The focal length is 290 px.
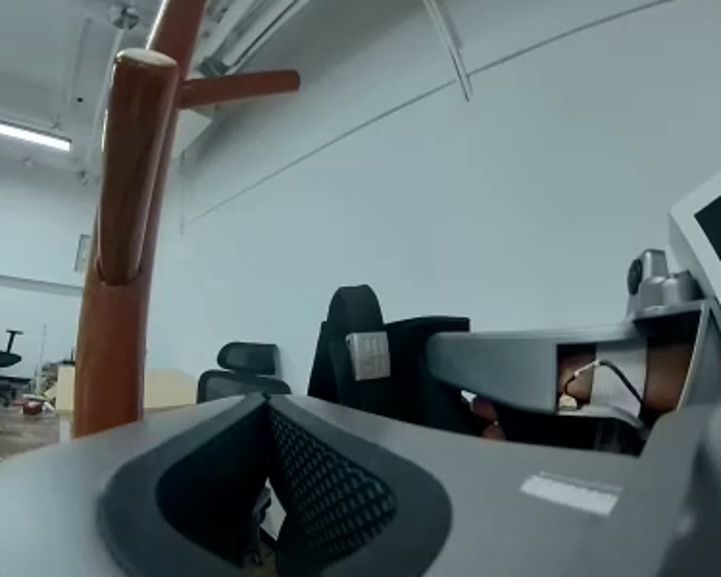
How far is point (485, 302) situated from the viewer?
37.30 inches

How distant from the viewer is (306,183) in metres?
1.475

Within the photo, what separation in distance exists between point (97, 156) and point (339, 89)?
3507mm

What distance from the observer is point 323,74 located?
146.5 cm

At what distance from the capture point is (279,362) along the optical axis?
4.776ft

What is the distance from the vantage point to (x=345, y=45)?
1.381m

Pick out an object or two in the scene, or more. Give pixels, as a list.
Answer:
- black office chair (366, 333)

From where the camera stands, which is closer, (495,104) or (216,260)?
(495,104)

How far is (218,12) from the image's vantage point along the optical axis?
1345mm

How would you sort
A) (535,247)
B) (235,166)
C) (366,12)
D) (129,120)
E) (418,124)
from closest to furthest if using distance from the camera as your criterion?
1. (129,120)
2. (535,247)
3. (418,124)
4. (366,12)
5. (235,166)

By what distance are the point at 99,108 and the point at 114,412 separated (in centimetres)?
302.8

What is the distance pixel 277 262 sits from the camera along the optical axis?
1.549 metres

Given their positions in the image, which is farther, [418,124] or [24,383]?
[24,383]

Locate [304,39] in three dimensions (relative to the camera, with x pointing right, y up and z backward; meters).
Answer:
(-0.278, 1.756, -1.606)

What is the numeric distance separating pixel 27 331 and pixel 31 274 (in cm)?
82.0

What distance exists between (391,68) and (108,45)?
248.2cm

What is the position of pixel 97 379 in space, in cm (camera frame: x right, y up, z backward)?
(-10.1, -4.1, -8.3)

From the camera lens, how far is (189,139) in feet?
6.991
